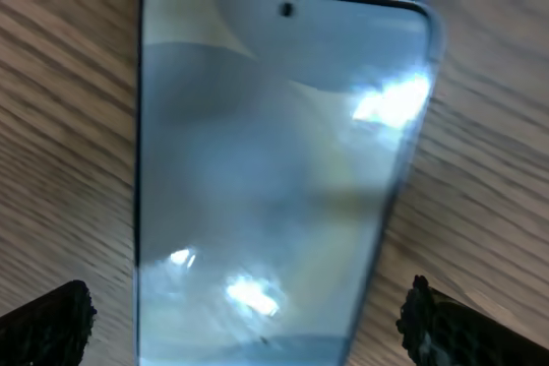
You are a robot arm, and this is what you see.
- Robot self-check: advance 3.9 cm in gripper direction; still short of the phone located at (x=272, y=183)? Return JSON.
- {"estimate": false}
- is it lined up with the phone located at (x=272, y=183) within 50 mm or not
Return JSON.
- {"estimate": true}
